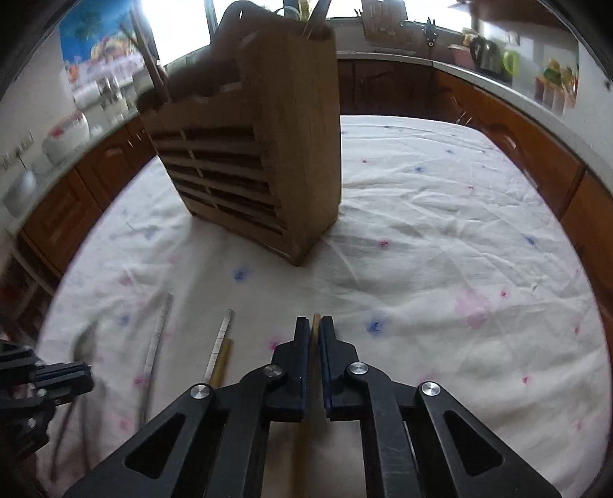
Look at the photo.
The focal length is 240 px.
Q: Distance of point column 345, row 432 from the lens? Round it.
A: 8 cm
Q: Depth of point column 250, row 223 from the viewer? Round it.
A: 14 cm
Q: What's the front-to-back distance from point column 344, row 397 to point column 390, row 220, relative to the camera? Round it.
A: 10 cm
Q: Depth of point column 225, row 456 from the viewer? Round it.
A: 4 cm
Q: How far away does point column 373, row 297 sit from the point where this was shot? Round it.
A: 12 cm
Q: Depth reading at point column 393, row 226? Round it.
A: 16 cm
